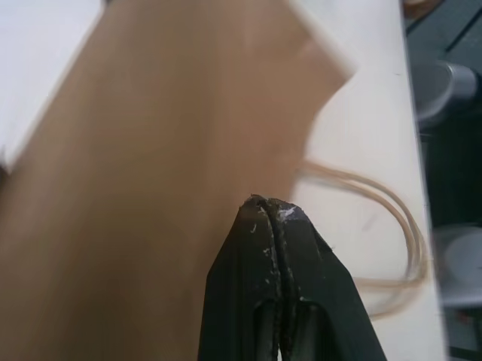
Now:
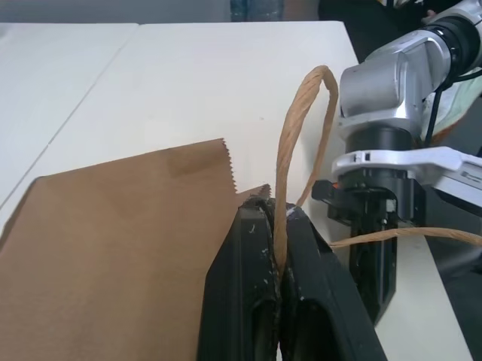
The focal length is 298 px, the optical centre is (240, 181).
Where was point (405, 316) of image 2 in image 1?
[378, 137]
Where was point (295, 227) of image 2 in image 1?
on the gripper
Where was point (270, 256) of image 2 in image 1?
on the gripper
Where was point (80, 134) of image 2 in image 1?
out of view
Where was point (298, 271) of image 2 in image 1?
on the gripper
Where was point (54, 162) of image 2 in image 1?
out of view
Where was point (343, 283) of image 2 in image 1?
on the gripper
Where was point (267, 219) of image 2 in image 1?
on the gripper
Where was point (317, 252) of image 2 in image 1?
on the gripper
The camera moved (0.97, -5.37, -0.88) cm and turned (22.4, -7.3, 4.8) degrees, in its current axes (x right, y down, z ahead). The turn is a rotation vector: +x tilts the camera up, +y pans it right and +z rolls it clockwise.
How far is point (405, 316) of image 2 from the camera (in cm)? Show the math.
In image 1: (378, 137)
Lens distortion: small
Without the rotation = (378, 137) rotated by (-22.4, 7.3, -4.8) degrees = (430, 242)
Shift in y = 242 - 316 = -74 px
Pixels from centre = 242 - 181 = 61 px
Depth = (focal length × move down - pixels from centre × move ahead) / shift = (298 × (-5.37) - 61 × (-0.88)) / (-74) = (-1600.26 - (-53.68)) / (-74) = -1546.58 / (-74) = 20.9 cm
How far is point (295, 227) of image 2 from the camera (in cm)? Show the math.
In image 1: it moves with the camera, so can't triangulate
Depth by eye ≈ 7.2 cm
